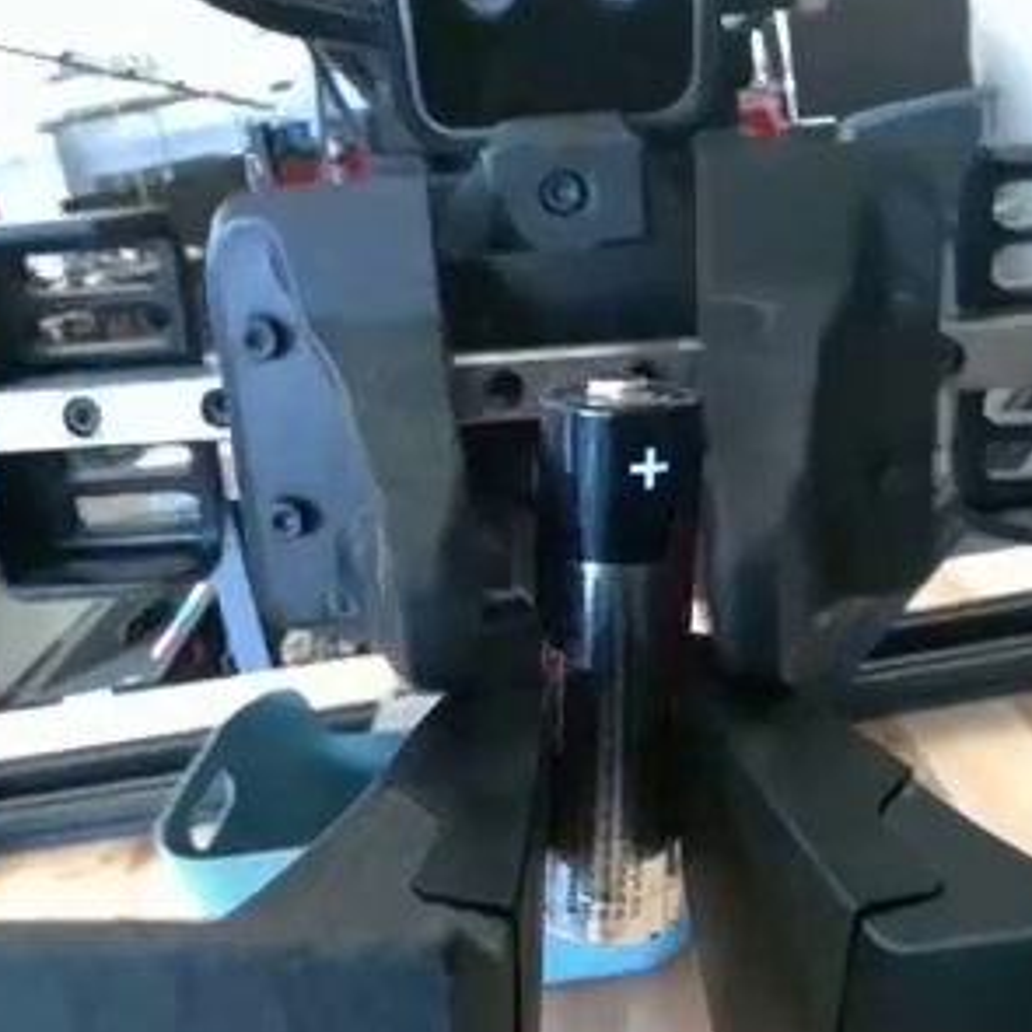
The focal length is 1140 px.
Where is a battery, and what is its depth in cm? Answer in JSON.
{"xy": [624, 435], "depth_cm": 9.0}
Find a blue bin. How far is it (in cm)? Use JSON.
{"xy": [274, 781], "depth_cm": 50.1}
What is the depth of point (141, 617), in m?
1.923
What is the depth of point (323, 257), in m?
0.133
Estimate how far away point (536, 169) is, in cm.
15.9
